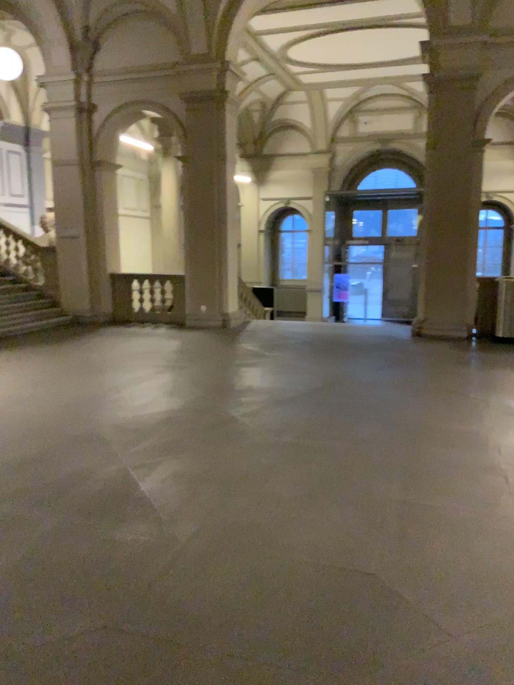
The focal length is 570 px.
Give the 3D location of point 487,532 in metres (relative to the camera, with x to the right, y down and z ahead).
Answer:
(1.26, 1.08, 3.11)

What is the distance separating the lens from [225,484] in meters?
3.76

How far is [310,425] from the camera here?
4961mm

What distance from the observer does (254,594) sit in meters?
2.58

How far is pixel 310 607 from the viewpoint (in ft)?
8.15

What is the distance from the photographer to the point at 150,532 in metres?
3.12

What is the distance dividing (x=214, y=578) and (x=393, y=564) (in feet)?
2.89

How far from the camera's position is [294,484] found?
3.76 metres

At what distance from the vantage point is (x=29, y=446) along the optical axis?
4410 mm

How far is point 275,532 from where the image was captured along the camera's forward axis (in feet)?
10.3

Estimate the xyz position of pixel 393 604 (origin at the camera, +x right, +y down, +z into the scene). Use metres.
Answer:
(0.60, 1.18, 2.50)

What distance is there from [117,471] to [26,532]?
898 mm

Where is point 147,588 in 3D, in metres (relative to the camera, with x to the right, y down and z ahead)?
(-0.50, 1.16, 2.62)

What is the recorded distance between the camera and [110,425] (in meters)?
4.92

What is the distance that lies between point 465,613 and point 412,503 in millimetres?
1045

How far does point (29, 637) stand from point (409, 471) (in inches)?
102
